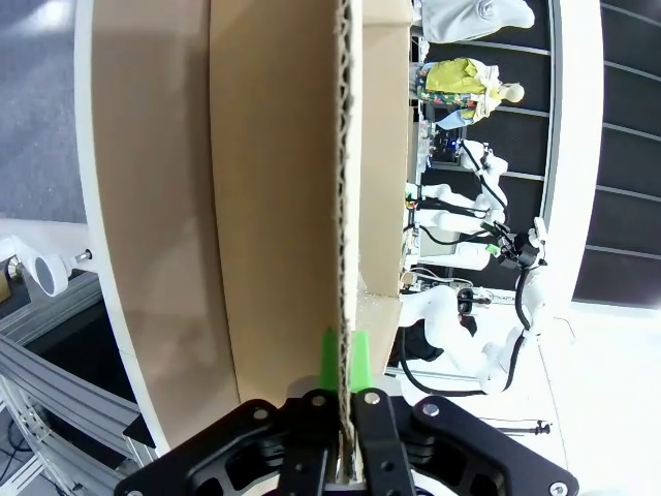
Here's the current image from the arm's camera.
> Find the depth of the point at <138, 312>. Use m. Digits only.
0.17
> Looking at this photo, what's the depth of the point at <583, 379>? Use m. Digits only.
3.41
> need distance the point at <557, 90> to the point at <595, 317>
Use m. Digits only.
3.18
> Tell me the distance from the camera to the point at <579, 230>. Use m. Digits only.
4.27
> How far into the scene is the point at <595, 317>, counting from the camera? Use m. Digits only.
4.40
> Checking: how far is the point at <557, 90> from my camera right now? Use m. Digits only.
3.79
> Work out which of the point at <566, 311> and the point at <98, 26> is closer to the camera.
point at <98, 26>
